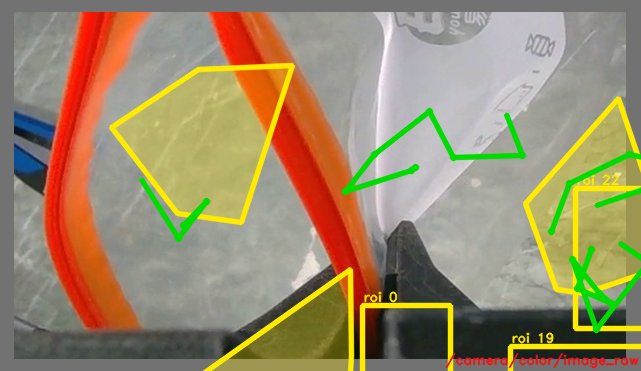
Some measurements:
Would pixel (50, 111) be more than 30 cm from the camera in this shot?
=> Yes.
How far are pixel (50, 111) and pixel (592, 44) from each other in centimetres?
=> 52.8 cm.
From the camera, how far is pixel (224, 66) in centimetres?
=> 53.2 cm.
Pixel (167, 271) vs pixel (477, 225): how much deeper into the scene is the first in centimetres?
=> 12.6 cm.
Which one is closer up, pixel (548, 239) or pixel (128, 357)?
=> Pixel (128, 357).
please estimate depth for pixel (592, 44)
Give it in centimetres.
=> 36.9 cm.
